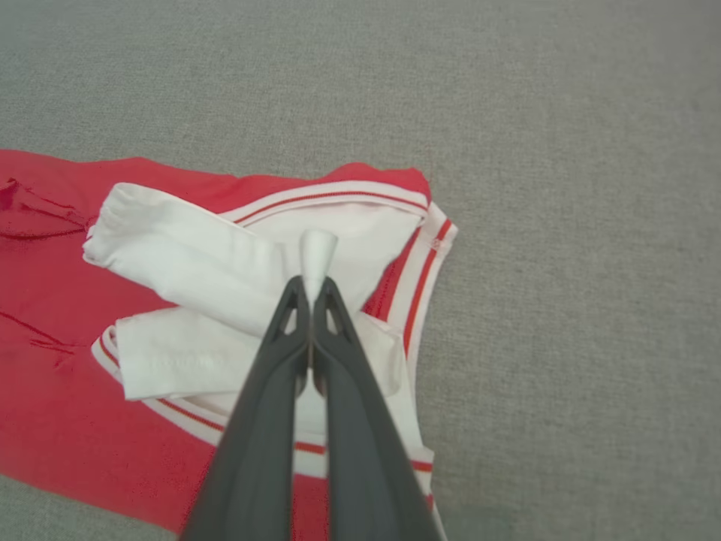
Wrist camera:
the surface at [54, 85] distance to camera (inches)	9.1
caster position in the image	Not in the image
